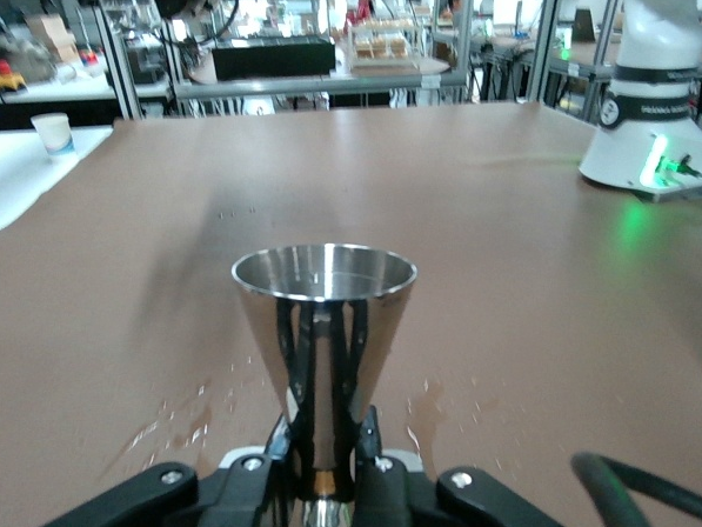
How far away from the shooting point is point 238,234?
25.61 inches

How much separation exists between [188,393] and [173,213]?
15.89 inches

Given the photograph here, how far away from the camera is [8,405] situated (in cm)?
38.1

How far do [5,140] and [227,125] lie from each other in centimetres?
53.6

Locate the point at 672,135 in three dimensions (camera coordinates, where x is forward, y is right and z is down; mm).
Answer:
(710, 506, -201)

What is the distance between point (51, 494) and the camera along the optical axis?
0.310 metres

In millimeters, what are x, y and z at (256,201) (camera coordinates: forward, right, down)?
(753, -154, -101)

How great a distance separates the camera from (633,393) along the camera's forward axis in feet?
1.236

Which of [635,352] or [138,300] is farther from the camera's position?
[138,300]

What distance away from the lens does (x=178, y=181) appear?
2.767ft

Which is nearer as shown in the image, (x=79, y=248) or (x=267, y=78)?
(x=79, y=248)

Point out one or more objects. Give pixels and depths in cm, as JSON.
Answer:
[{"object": "jigger", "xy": [323, 327], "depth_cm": 9.7}]

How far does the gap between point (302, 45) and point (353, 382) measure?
1.936 metres

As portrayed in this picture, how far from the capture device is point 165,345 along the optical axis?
0.445m

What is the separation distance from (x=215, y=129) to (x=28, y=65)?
121.2 centimetres

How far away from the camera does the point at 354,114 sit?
1.274 meters

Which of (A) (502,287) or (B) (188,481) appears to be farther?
(A) (502,287)

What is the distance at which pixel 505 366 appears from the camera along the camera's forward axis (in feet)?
1.339
